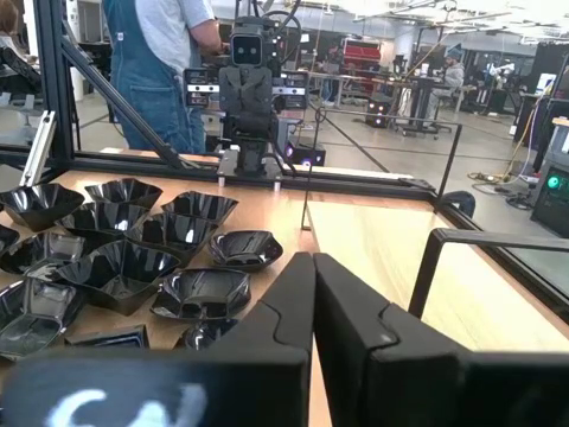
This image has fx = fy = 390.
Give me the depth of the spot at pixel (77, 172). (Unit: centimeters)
I'd say 70.7 cm.

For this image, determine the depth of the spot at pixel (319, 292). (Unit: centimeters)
Somewhere near 8.9 cm.

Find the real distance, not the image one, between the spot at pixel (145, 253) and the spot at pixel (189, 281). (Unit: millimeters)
I'd say 73 mm.

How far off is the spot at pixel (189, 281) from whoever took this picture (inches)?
About 15.5 in.

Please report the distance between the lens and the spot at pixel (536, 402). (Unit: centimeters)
Maybe 3.5 cm.

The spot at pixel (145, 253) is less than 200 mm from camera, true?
No

